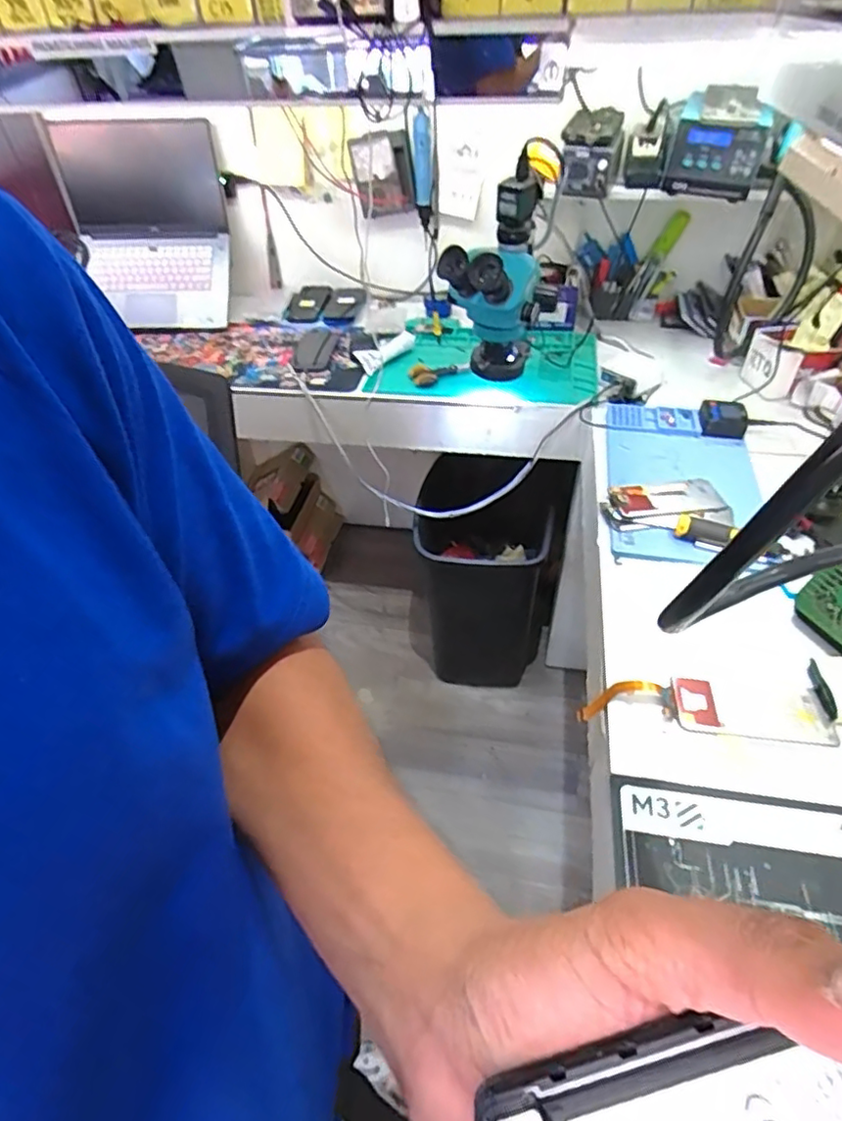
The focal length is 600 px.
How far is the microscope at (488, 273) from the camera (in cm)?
92.0
